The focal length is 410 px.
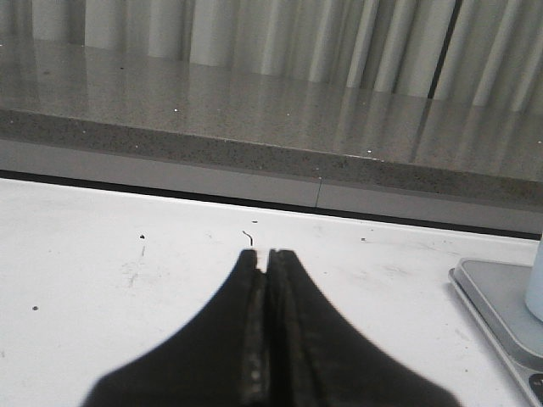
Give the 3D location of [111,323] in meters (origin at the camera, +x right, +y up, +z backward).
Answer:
(-0.135, -0.117, -0.352)

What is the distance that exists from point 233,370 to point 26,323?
13.66 inches

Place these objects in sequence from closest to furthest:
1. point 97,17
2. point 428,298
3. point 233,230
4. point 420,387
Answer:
point 420,387
point 428,298
point 233,230
point 97,17

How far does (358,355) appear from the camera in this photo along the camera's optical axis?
7.0 centimetres

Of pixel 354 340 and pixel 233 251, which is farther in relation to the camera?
pixel 233 251

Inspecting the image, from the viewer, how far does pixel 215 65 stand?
1139 millimetres

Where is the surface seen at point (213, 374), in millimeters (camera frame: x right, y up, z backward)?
(-9, -28, -61)

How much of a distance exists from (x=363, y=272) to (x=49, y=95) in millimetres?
515

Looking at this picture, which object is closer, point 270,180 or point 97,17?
point 270,180

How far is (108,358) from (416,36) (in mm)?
1118

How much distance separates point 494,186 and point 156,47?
88.9 centimetres

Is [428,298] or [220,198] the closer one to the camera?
[428,298]

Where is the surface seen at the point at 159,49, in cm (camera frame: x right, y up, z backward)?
(-30.2, 36.1, -111.8)

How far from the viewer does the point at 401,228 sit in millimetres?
605

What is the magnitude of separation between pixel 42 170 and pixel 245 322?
0.586 meters

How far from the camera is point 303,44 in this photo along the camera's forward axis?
1.153 meters

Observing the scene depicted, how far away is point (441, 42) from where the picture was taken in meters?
1.138

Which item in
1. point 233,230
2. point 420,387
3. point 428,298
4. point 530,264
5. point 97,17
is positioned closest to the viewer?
point 420,387

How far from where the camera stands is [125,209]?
0.534 m

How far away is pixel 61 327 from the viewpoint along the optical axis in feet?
1.116

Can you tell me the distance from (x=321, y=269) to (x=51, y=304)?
0.272 m

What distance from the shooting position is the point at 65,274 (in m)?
0.402

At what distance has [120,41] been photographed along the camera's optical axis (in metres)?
1.137
